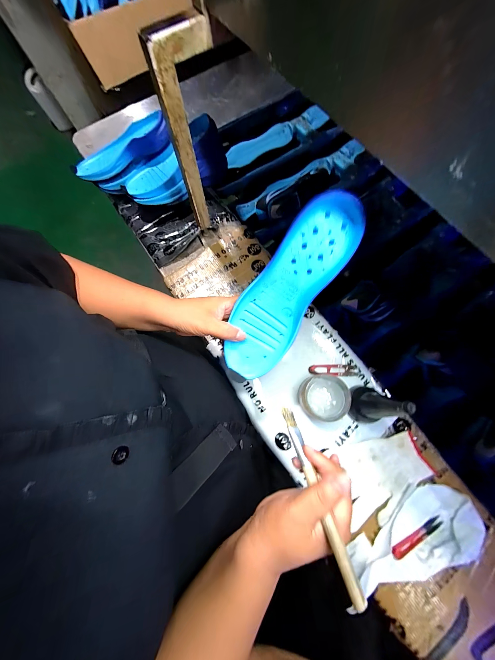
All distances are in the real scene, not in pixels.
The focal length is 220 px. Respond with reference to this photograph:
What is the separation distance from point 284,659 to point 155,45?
0.845 m

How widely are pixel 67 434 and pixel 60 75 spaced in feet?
5.447

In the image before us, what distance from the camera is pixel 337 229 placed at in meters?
0.261

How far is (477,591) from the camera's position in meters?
0.368

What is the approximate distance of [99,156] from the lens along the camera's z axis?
0.544 m

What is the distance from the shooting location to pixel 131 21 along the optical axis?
27.57 inches

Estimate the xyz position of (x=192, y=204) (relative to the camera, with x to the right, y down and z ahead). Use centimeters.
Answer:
(-10.9, -25.0, 44.0)

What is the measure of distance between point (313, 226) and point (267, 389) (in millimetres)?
314

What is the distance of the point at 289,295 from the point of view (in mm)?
293

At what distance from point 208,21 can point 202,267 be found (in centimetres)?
35.3

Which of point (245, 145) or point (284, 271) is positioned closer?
point (284, 271)

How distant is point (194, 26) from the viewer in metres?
0.249

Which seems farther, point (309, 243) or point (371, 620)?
point (371, 620)

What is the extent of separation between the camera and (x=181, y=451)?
244 millimetres

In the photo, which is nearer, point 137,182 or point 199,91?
point 137,182

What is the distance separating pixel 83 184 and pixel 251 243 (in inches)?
94.08

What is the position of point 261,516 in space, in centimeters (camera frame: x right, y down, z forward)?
(1.4, 17.9, 21.1)

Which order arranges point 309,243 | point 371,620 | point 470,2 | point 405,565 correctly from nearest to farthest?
1. point 470,2
2. point 309,243
3. point 405,565
4. point 371,620

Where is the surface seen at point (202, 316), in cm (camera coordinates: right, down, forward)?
(-6.1, -1.9, 30.1)

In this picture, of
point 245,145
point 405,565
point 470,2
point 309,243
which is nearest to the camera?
point 470,2

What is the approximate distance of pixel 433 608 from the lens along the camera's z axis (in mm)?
362

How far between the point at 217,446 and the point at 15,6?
1.676m

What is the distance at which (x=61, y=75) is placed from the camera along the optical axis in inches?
39.40
